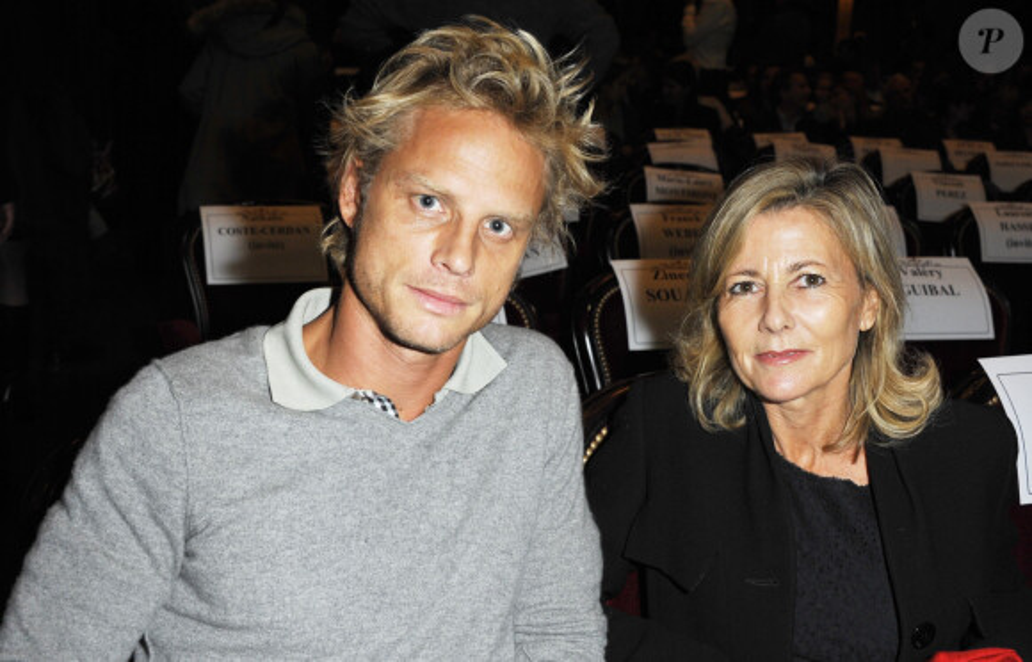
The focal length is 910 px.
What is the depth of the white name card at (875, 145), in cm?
550.6
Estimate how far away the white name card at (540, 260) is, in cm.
274.8
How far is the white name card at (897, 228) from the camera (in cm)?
311.9
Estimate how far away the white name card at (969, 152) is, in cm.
580.9
